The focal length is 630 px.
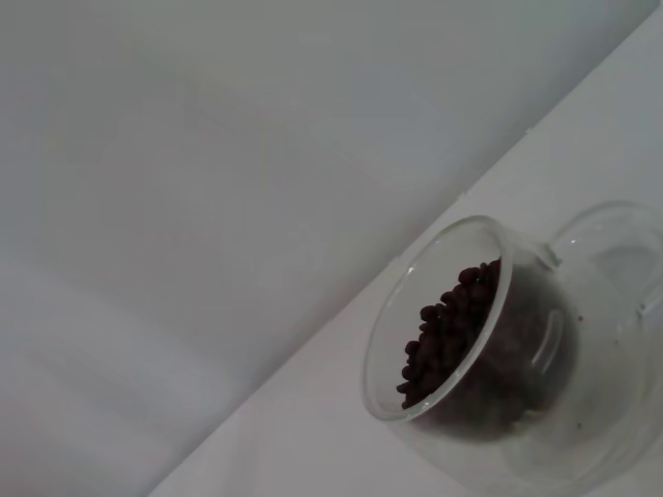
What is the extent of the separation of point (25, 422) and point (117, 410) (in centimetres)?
13.1

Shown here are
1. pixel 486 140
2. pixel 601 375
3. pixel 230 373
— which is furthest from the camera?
pixel 230 373

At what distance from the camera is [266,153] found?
481mm

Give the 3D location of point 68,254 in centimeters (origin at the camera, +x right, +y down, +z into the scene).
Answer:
(-24.5, 0.4, 57.6)

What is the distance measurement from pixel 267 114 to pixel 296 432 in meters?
0.244

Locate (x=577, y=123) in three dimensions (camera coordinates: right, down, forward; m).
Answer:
(0.136, -0.072, 0.361)

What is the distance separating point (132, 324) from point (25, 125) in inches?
8.68

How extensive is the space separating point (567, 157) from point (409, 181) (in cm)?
14.8

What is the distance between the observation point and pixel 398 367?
254 millimetres

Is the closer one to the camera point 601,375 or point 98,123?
point 601,375

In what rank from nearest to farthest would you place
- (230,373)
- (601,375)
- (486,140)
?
(601,375) < (486,140) < (230,373)

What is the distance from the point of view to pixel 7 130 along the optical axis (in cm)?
49.8

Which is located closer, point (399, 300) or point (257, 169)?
point (399, 300)

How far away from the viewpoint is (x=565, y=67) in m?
0.411

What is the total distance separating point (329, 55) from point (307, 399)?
0.873 feet

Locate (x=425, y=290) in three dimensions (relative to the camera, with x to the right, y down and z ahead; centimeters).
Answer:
(3.6, 1.7, 26.1)

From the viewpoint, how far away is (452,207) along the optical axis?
45.3cm

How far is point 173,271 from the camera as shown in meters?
0.573

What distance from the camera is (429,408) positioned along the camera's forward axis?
0.197m

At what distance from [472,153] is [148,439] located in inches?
20.63

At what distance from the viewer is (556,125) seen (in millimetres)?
381

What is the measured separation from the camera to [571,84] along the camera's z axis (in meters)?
0.416

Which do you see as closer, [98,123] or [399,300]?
[399,300]
